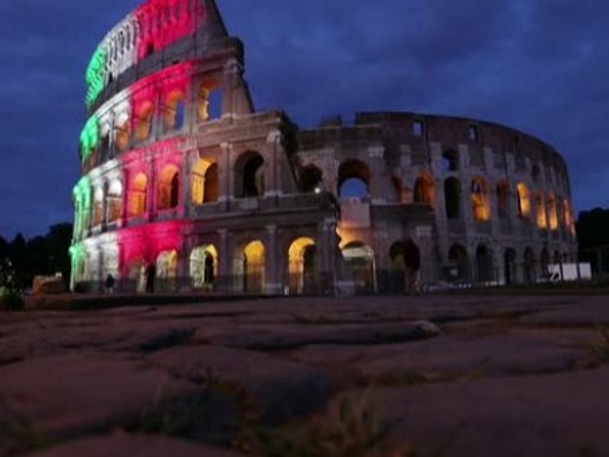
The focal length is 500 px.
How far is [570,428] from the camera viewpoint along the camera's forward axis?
988 mm

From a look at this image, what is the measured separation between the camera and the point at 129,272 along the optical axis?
26816 millimetres

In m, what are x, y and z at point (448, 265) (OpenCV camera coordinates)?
(7.66, 1.97, 26.13)

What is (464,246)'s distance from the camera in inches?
1178

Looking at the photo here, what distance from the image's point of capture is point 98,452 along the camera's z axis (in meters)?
0.93

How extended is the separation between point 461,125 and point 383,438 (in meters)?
33.2

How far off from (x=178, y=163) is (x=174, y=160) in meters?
0.32

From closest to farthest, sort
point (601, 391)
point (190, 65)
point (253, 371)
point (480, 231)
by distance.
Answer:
point (601, 391) → point (253, 371) → point (190, 65) → point (480, 231)

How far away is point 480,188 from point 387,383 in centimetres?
3293

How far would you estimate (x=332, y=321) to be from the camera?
3.30 m

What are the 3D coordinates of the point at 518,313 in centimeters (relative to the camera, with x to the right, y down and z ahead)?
(159, 63, 361)

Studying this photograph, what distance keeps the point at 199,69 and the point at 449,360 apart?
1025 inches

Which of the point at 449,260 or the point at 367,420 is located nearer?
the point at 367,420

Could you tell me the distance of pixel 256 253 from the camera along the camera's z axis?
26.2m

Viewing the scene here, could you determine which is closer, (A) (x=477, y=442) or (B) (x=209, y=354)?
(A) (x=477, y=442)

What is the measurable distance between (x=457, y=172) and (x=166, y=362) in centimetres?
3135

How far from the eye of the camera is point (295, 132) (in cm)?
2768

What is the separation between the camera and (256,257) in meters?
26.1

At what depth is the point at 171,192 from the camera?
28.4m

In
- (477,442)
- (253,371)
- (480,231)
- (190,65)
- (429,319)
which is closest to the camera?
(477,442)

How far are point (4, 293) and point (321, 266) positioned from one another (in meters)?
15.7

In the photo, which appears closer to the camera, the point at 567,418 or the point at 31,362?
the point at 567,418

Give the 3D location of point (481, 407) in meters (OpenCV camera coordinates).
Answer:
(0.41, 0.41, 1.12)
